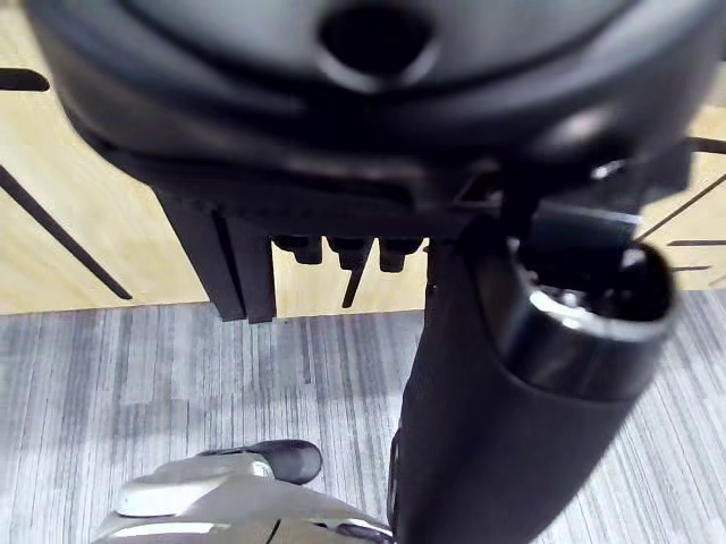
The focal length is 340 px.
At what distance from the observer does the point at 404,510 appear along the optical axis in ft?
0.284

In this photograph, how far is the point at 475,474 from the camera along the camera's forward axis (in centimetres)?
6.4

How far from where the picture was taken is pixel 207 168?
0.175 feet

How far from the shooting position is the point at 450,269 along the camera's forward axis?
0.067m

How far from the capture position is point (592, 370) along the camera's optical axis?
0.044 m

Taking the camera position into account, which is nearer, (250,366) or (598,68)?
(598,68)

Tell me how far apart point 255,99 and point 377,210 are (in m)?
0.027

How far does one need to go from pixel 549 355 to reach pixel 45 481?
0.729m

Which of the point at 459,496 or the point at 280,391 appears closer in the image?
the point at 459,496

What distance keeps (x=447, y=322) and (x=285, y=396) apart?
596mm

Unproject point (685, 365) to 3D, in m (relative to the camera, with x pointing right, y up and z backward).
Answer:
(0.773, -0.192, -0.846)

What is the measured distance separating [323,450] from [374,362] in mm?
179

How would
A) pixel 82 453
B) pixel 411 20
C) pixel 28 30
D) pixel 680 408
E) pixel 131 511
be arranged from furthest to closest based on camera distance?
pixel 680 408 → pixel 82 453 → pixel 131 511 → pixel 28 30 → pixel 411 20

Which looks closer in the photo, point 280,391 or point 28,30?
point 28,30

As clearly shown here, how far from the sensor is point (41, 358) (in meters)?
0.547

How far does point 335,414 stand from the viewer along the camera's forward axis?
2.008 ft

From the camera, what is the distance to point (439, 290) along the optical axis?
71mm

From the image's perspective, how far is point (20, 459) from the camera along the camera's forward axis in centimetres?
49.1

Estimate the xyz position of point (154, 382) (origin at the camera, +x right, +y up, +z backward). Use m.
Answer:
(-0.371, -0.156, -0.570)

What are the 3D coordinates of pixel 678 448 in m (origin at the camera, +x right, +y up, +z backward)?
(0.675, -0.356, -0.751)

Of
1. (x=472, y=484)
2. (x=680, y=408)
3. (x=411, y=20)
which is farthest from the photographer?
(x=680, y=408)

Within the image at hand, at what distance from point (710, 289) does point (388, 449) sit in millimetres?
1047

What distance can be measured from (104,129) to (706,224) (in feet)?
2.393
